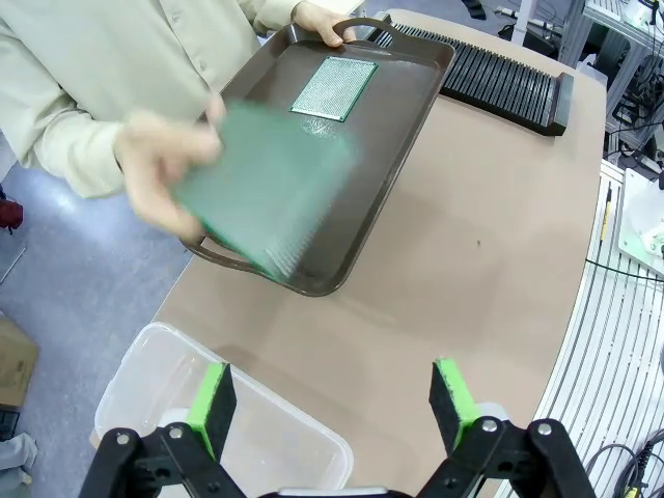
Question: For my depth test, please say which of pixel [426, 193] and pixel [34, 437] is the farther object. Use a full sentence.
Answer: As for pixel [426, 193] and pixel [34, 437], the farther away is pixel [34, 437].

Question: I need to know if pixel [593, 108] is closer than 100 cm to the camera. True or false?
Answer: true

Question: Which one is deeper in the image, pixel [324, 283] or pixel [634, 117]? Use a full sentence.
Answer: Comparing how far pixel [634, 117] and pixel [324, 283] are from the camera, the farther is pixel [634, 117].

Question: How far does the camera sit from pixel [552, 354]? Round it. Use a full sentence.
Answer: The distance from the camera to pixel [552, 354] comes out to 48 cm.

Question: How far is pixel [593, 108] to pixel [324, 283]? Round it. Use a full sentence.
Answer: Between pixel [593, 108] and pixel [324, 283], the distance is 74 cm.

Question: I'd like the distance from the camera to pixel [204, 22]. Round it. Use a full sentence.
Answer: The distance from the camera to pixel [204, 22] is 46 cm.

